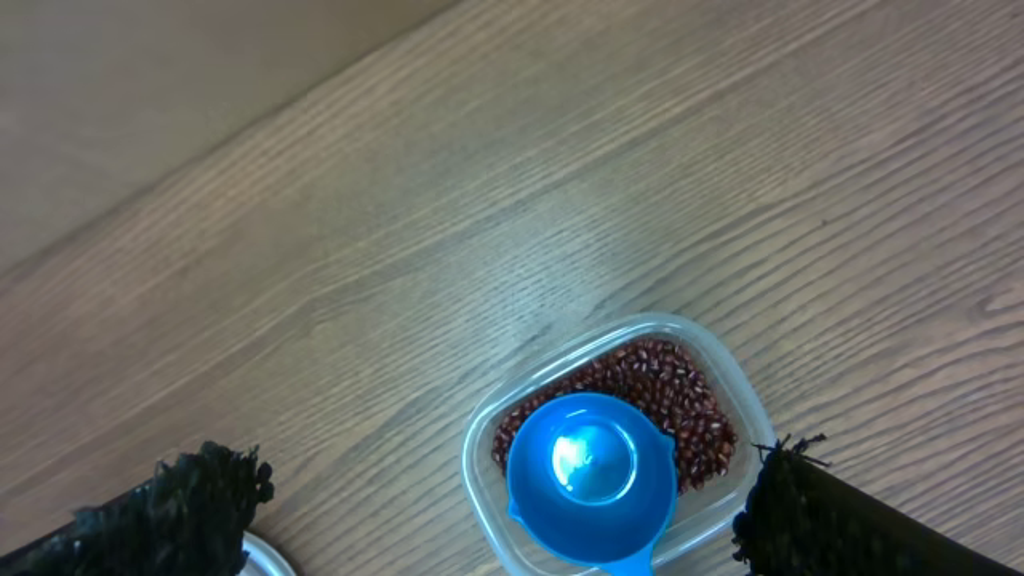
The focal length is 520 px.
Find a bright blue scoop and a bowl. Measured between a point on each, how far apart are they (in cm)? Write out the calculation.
Bright blue scoop: at (592, 466), depth ≈ 30.5 cm
Bowl: at (709, 506), depth ≈ 26.9 cm
Gap in the image plane ≈ 5.6 cm
Depth gap = 30.5 − 26.9 = 3.6 cm
Straight-line distance = √(gap in the image plane² + depth gap²) = √(5.6² + 3.6²) = 6.7 cm
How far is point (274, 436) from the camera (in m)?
0.38
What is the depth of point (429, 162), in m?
0.39
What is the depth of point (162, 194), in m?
0.42
